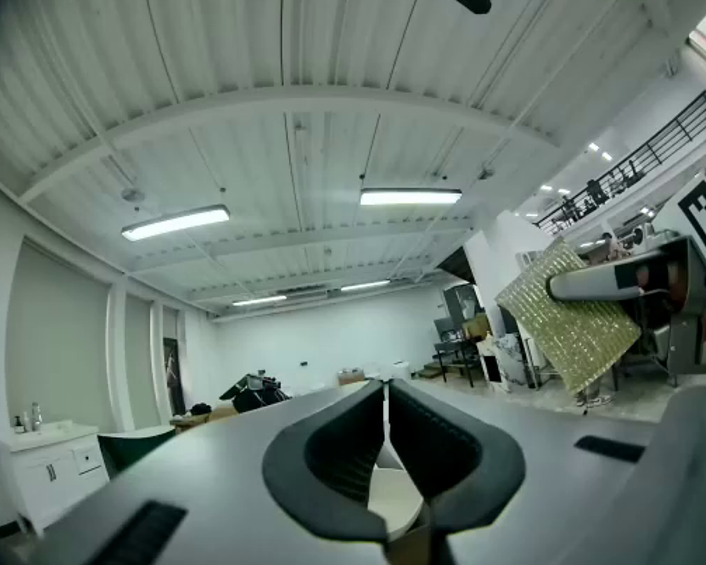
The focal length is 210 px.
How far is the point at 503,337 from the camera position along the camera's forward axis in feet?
8.798

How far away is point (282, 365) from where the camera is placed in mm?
5269

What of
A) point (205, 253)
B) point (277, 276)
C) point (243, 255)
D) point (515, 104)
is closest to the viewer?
point (515, 104)

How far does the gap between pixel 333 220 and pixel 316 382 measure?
4244 millimetres

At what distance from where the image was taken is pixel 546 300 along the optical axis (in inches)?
5.82

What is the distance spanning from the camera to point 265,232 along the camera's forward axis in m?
2.791

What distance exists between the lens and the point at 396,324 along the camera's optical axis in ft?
19.314

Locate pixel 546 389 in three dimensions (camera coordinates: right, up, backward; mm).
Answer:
(2538, -1482, -1974)

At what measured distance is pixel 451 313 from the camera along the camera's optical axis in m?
4.916

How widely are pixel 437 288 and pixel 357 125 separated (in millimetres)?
5638

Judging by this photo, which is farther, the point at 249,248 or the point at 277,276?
the point at 277,276

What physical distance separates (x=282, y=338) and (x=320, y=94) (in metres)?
5.344

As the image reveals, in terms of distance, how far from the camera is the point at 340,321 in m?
5.744

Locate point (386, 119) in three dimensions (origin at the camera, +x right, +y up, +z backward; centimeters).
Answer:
(24.4, 136.9, -149.8)

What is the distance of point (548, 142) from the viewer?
151.5cm

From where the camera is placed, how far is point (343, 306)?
5870 millimetres

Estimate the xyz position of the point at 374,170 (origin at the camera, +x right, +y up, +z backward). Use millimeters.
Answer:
(199, 1187, -2071)

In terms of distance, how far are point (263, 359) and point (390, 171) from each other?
206.10 inches

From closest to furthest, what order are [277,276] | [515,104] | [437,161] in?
[515,104]
[437,161]
[277,276]

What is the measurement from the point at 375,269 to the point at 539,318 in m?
4.730

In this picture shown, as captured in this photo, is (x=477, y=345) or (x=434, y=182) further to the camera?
(x=477, y=345)

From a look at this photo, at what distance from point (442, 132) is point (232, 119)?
181.7 cm

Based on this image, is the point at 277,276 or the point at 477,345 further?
the point at 277,276
